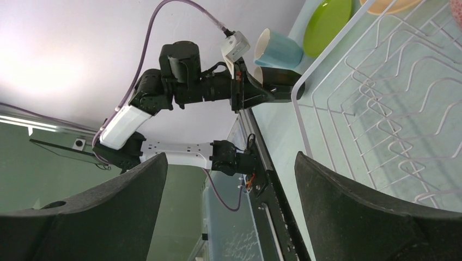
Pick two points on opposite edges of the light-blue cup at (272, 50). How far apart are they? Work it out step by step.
Real size: about 13.1 cm
Endpoints: (256, 44), (300, 61)
Size in pixels = sqrt((300 - 256)^2 + (61 - 44)^2) = 47 px
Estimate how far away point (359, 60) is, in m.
0.438
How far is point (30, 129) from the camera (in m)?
0.856
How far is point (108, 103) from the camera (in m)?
0.871
